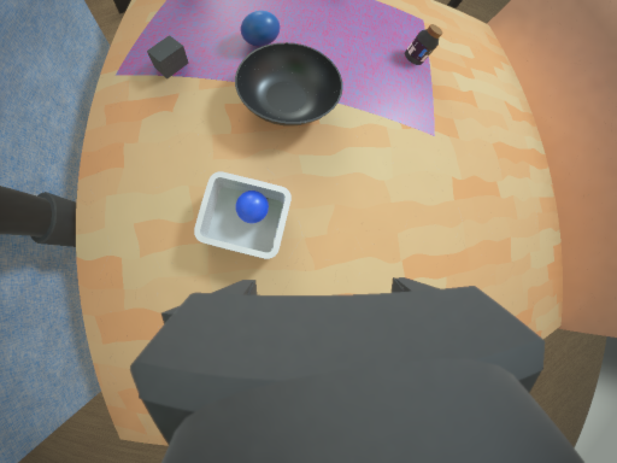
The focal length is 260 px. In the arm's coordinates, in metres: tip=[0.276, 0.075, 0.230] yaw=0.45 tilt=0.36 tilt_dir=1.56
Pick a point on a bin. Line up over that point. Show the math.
Bin: at (231, 227)
Spot straight below the gripper: (285, 268)
Error right in the picture ≈ -0.075 m
Error up in the picture ≈ 0.058 m
Picture right, in the arm's axes = (cos(yaw), sin(yaw)) = (cos(0.45), sin(0.45)) = (0.900, 0.435)
Picture up, in the arm's axes = (-sin(yaw), cos(yaw)) = (-0.435, 0.900)
Move = error right × picture right + error up × picture up = -0.075 × (0.900, 0.435) + 0.058 × (-0.435, 0.900) = (-0.093, 0.020) m
New position = tip + move = (0.276, 0.075) + (-0.093, 0.020) = (0.183, 0.095) m
Length of the move = √((-0.093)² + 0.020²) = 0.095 m
Lined up already (within 0.02 m)? 0.095 ≥ 0.02, so no
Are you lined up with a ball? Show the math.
Ball: at (252, 206)
Spot straight below the gripper: (285, 268)
Error right in the picture ≈ -0.045 m
Error up in the picture ≈ 0.079 m
Picture right, in the arm's axes = (cos(yaw), sin(yaw)) = (cos(0.45), sin(0.45)) = (0.900, 0.435)
Picture up, in the arm's axes = (-sin(yaw), cos(yaw)) = (-0.435, 0.900)
Move = error right × picture right + error up × picture up = -0.045 × (0.900, 0.435) + 0.079 × (-0.435, 0.900) = (-0.075, 0.052) m
New position = tip + move = (0.276, 0.075) + (-0.075, 0.052) = (0.201, 0.127) m
Length of the move = √((-0.075)² + 0.052²) = 0.091 m
Lined up (within 0.02 m)? 0.091 ≥ 0.02, so no
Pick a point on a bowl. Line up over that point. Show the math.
Bowl: at (288, 83)
Spot straight below the gripper: (285, 268)
Error right in the picture ≈ 0.001 m
Error up in the picture ≈ 0.301 m
Picture right, in the arm's axes = (cos(yaw), sin(yaw)) = (cos(0.45), sin(0.45)) = (0.900, 0.435)
Picture up, in the arm's axes = (-sin(yaw), cos(yaw)) = (-0.435, 0.900)
Move = error right × picture right + error up × picture up = 0.001 × (0.900, 0.435) + 0.301 × (-0.435, 0.900) = (-0.130, 0.271) m
New position = tip + move = (0.276, 0.075) + (-0.130, 0.271) = (0.146, 0.346) m
Length of the move = √((-0.130)² + 0.271²) = 0.301 m
Lined up already (within 0.02 m)? 0.301 ≥ 0.02, so no
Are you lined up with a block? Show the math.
Block: at (168, 57)
Spot straight below the gripper: (285, 268)
Error right in the picture ≈ -0.204 m
Error up in the picture ≈ 0.332 m
Picture right, in the arm's axes = (cos(yaw), sin(yaw)) = (cos(0.45), sin(0.45)) = (0.900, 0.435)
Picture up, in the arm's axes = (-sin(yaw), cos(yaw)) = (-0.435, 0.900)
Move = error right × picture right + error up × picture up = -0.204 × (0.900, 0.435) + 0.332 × (-0.435, 0.900) = (-0.328, 0.210) m
New position = tip + move = (0.276, 0.075) + (-0.328, 0.210) = (-0.052, 0.285) m
Length of the move = √((-0.328)² + 0.210²) = 0.389 m
Lined up (within 0.02 m)? 0.389 ≥ 0.02, so no
